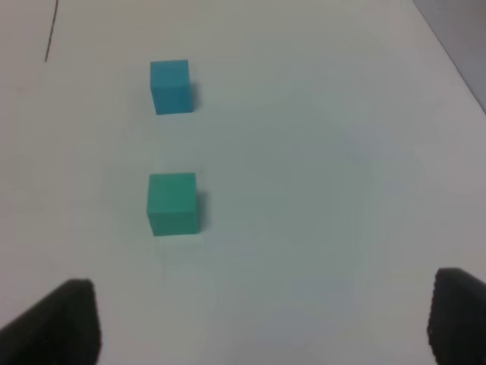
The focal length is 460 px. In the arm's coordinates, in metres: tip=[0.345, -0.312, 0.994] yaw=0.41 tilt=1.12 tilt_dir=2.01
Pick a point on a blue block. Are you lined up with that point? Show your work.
Blue block: pixel (168, 85)
Where the gripper would land if lowered vertically: below the picture
Error right in the picture ≈ -0.077 m
Error up in the picture ≈ 0.331 m
Picture right, in the arm's axes = (cos(yaw), sin(yaw)) = (cos(0.41), sin(0.41)) = (0.917, 0.399)
Picture up, in the arm's axes = (-sin(yaw), cos(yaw)) = (-0.399, 0.917)
Move = error right × picture right + error up × picture up = -0.077 × (0.917, 0.399) + 0.331 × (-0.399, 0.917) = (-0.203, 0.273) m
Goal = tip + move = (0.345, -0.312) + (-0.203, 0.273) = (0.142, -0.039) m
Length of the move = √((-0.203)² + 0.273²) = 0.340 m
Lined up (within 0.02 m)? 0.340 ≥ 0.02, so no
